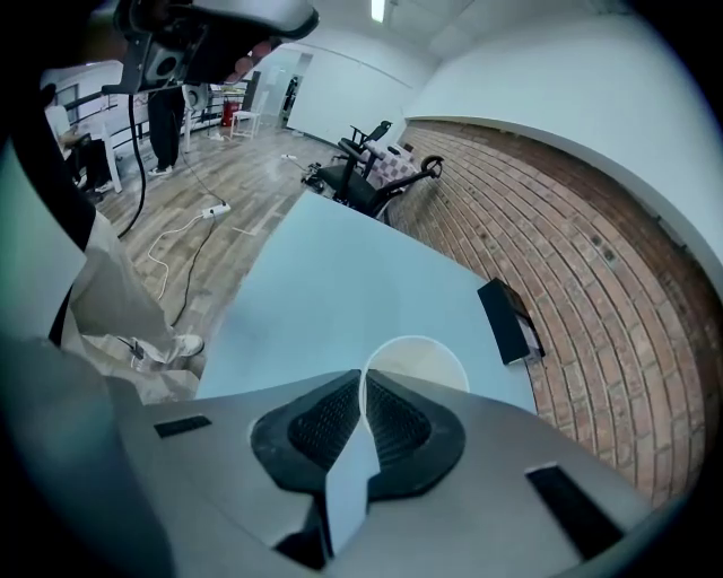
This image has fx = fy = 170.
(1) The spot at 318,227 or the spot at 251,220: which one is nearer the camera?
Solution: the spot at 318,227
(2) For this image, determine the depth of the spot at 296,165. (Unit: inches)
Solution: approx. 81.5 inches
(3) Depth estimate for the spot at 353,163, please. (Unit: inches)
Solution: approx. 40.7 inches
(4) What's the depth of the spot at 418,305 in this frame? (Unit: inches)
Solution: approx. 13.5 inches
